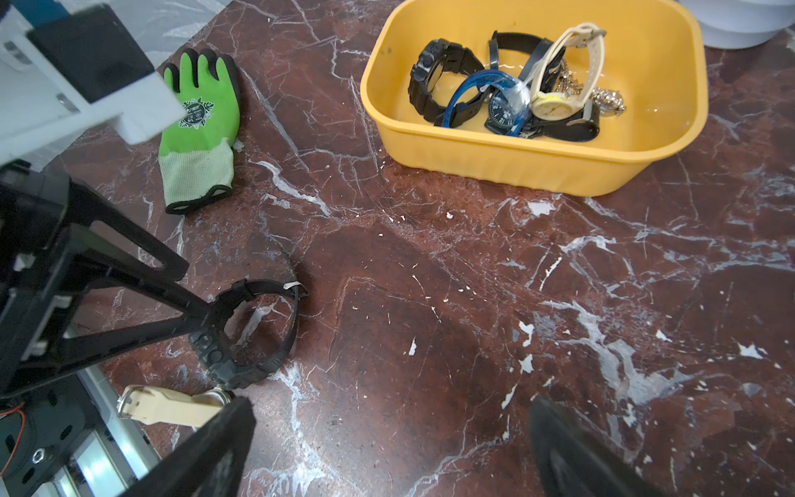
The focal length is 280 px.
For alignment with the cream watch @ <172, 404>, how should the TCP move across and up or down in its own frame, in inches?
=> The gripper should go 6.2 in left and 3.8 in down.
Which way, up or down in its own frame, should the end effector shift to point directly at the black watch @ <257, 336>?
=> Go down.
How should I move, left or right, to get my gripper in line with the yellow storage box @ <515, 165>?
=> Right, I think.
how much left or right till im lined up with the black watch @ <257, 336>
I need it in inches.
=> Close to 4.5 in left.
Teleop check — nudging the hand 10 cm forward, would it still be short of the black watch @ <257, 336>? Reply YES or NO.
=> YES
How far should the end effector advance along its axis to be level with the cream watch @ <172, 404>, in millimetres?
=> Roughly 71 mm ahead of the tips.
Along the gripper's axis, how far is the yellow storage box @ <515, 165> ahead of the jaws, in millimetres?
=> Approximately 164 mm.
